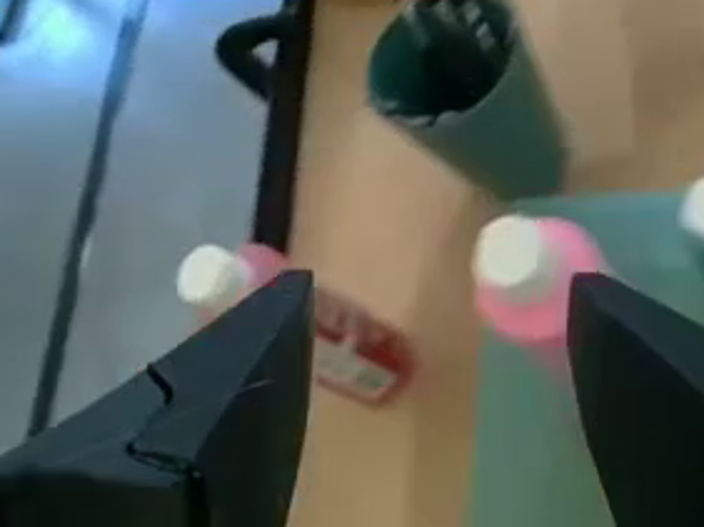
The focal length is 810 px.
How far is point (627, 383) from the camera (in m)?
0.085
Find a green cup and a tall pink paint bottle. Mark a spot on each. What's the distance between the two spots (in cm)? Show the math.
Green cup: pixel (453, 78), depth ≈ 45.4 cm
Tall pink paint bottle: pixel (360, 345), depth ≈ 42.6 cm
Offset in the image plane ≈ 15.2 cm
Depth offset = 45.4 − 42.6 = 2.8 cm
Total distance = √(offset in the image plane² + depth offset²) = √(15.2² + 2.8²) = 15.5 cm
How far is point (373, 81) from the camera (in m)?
0.422
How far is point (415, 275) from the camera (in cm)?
50.0
